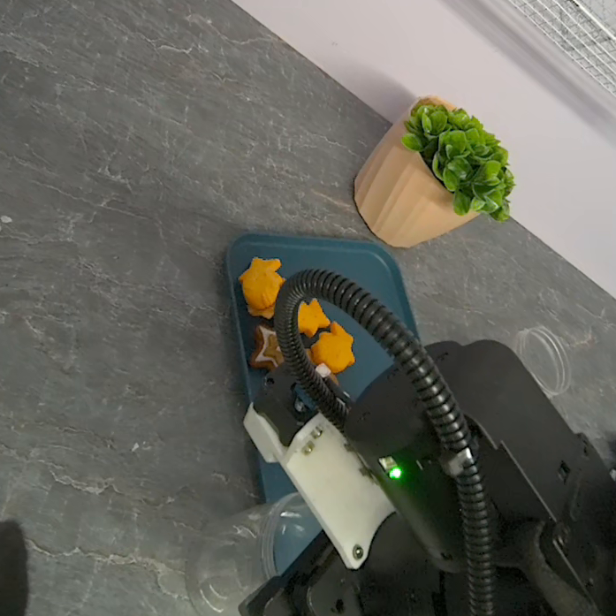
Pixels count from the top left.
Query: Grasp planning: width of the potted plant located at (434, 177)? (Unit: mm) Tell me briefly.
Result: The potted plant located at (434, 177) is roughly 165 mm across.
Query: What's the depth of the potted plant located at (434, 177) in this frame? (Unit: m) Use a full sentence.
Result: Along the camera's viewing axis, the potted plant located at (434, 177) is 0.588 m out.
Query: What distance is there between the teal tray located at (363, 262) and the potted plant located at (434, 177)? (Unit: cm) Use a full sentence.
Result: Measured point to point, the teal tray located at (363, 262) and the potted plant located at (434, 177) are 12.1 cm apart.
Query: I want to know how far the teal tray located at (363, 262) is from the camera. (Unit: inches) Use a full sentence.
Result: The camera sees the teal tray located at (363, 262) at a depth of 25.6 in.
